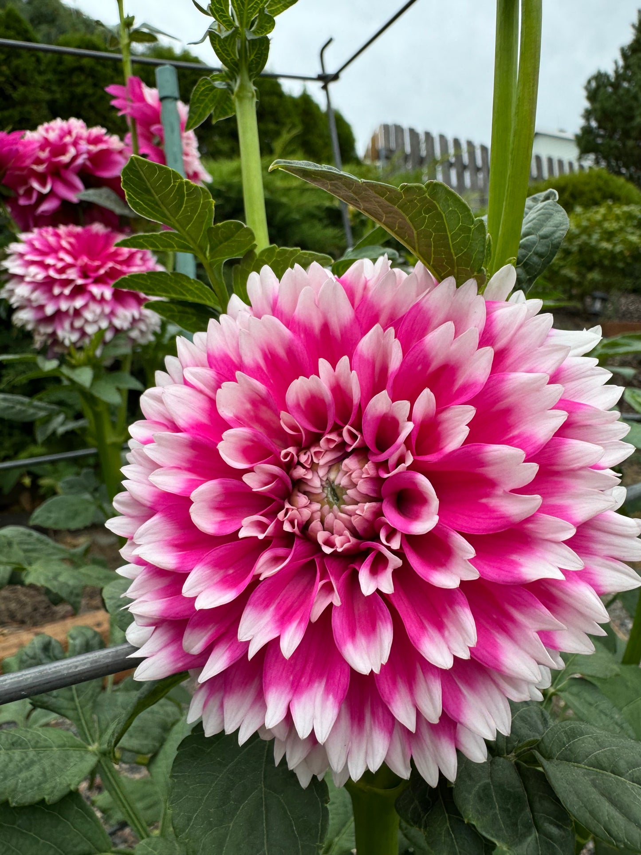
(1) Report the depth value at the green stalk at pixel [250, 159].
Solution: Roughly 0.476 metres from the viewpoint.
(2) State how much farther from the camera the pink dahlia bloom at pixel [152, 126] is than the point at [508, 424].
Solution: I'd say 0.470 metres.
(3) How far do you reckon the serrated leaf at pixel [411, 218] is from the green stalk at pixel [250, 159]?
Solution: About 0.149 metres apart.
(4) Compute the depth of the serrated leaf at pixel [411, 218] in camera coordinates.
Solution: About 0.364 metres from the camera.
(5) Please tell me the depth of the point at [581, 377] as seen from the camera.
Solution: Roughly 0.372 metres.
